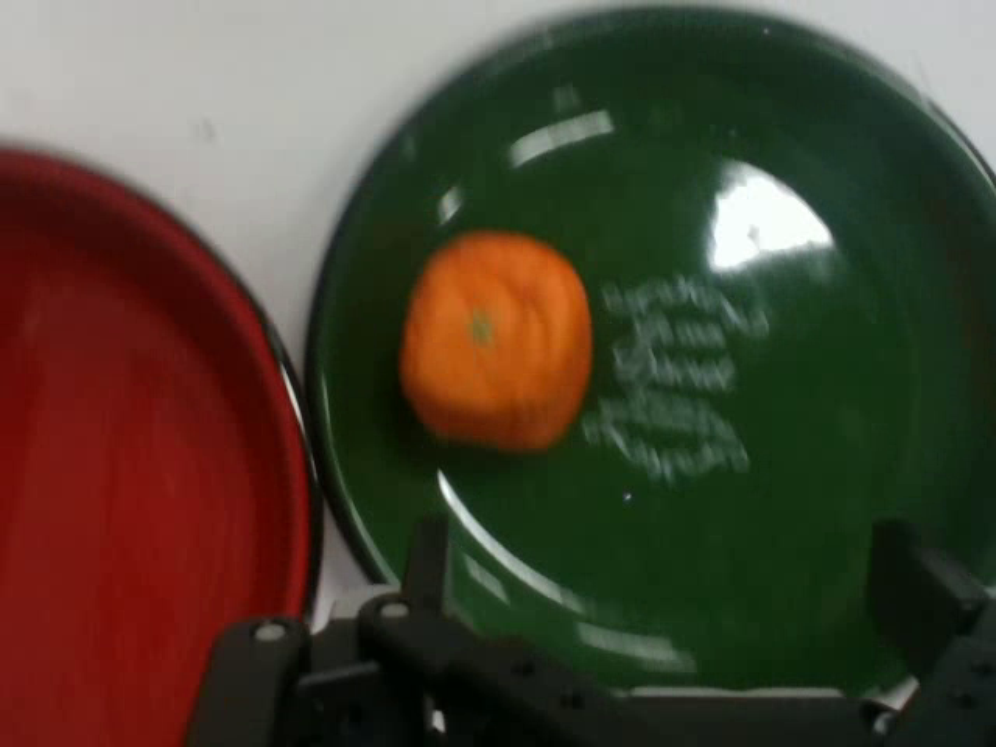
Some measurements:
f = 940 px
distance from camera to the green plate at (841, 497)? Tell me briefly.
The depth is 12.0 in.
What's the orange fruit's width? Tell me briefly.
It's about 2.3 in across.
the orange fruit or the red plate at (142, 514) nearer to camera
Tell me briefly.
The orange fruit is nearer the lens.
